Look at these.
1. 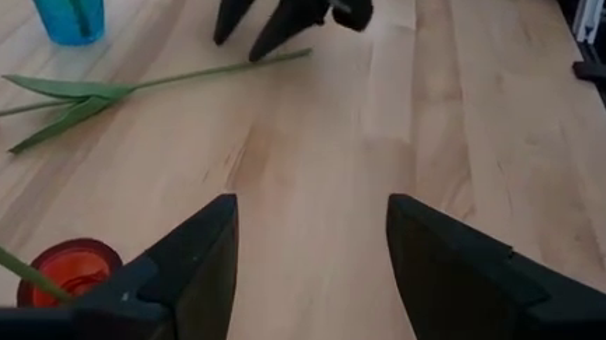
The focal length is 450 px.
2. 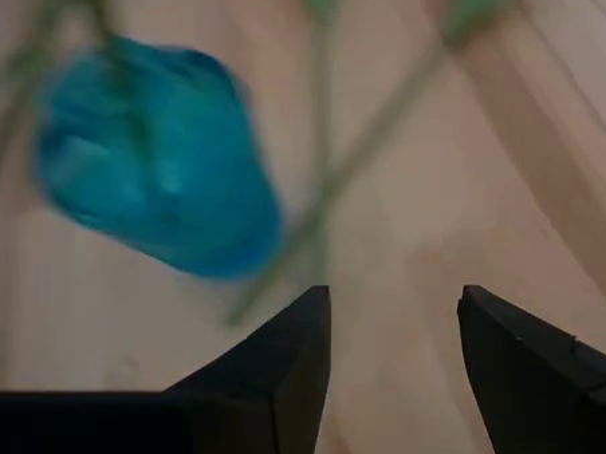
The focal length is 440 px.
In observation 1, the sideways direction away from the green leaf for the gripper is right.
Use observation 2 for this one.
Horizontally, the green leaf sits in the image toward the right.
